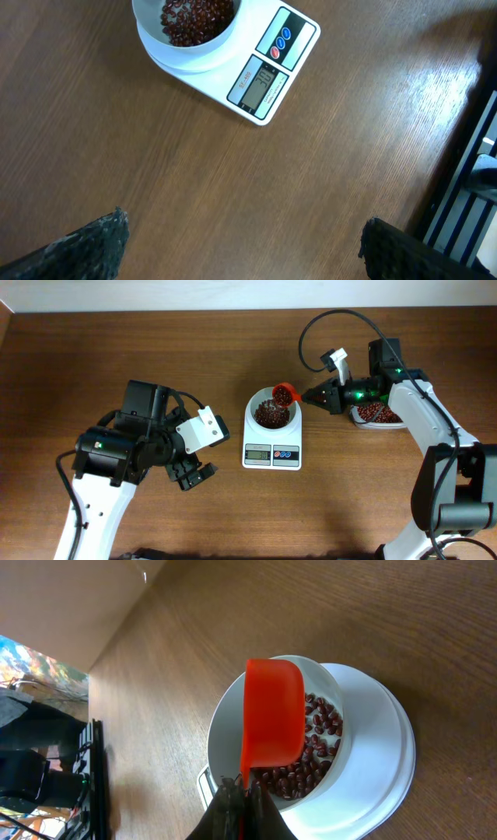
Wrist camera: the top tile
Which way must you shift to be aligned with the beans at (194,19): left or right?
left

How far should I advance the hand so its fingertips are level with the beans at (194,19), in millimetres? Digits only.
259

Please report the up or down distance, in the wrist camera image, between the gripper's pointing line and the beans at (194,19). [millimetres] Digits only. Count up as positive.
70

